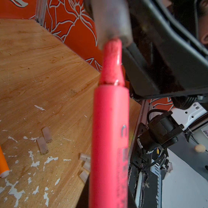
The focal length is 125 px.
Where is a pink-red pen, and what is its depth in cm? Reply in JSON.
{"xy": [109, 144], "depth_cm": 4.6}
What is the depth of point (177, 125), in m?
0.351
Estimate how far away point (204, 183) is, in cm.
49.7
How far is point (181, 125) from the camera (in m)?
0.345
